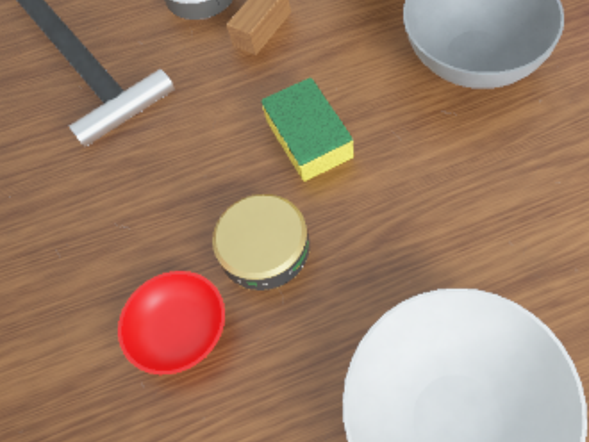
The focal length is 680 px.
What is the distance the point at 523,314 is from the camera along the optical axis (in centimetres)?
52.3

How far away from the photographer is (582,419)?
48.1 centimetres

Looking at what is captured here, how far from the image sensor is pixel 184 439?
1.909 feet

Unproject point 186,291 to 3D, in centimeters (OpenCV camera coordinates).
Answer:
(-9.6, 6.2, 63.1)

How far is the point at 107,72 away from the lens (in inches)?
30.61

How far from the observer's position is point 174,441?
1.911ft

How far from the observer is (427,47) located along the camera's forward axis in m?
0.72

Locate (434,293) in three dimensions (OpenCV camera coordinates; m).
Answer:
(0.111, 0.058, 0.539)

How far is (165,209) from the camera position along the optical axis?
0.69 m

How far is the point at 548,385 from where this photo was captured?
1.722 feet
